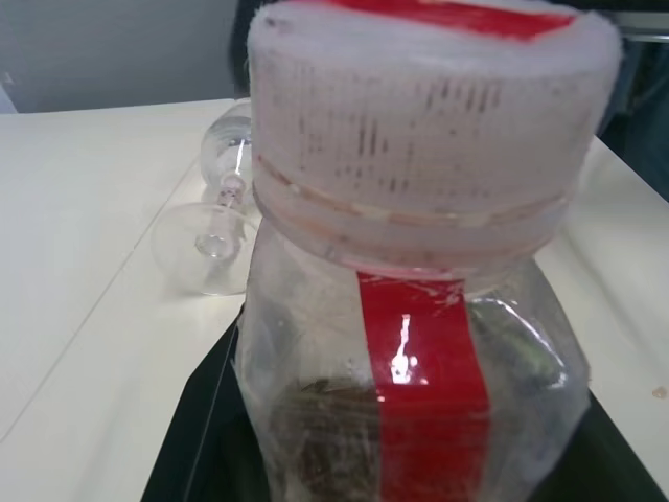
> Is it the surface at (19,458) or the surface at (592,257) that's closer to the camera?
The surface at (19,458).
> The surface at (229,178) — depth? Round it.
32cm.
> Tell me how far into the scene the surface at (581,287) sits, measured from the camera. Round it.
27cm.
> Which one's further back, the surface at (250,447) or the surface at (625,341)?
The surface at (625,341).
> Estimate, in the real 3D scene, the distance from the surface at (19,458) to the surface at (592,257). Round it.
36cm.
